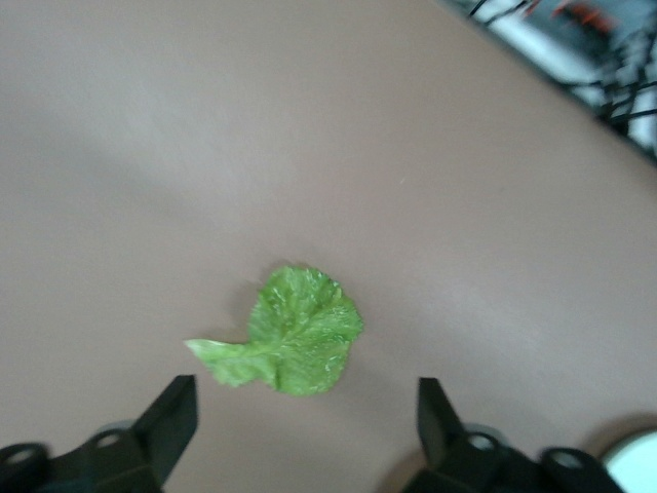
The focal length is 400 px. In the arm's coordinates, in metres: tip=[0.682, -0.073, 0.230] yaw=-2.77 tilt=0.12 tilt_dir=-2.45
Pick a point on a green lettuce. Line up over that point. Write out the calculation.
Green lettuce: at (304, 323)
Where the gripper would land: (296, 303)
Gap right in the picture ≈ 0.007 m
Gap up in the picture ≈ -0.020 m
Picture right, in the arm's axes = (cos(yaw), sin(yaw)) = (cos(-2.77), sin(-2.77)) = (-0.932, -0.363)
Picture up, in the arm's axes = (-sin(yaw), cos(yaw)) = (0.363, -0.932)
Move = gap right × picture right + gap up × picture up = 0.007 × (-0.932, -0.363) + (-0.020) × (0.363, -0.932) = (-0.014, 0.016) m
Target = tip + move = (0.682, -0.073) + (-0.014, 0.016) = (0.668, -0.057) m
Length of the move = √((-0.014)² + 0.016²) = 0.021 m
Already lined up (within 0.02 m)? 0.021 ≥ 0.02, so no
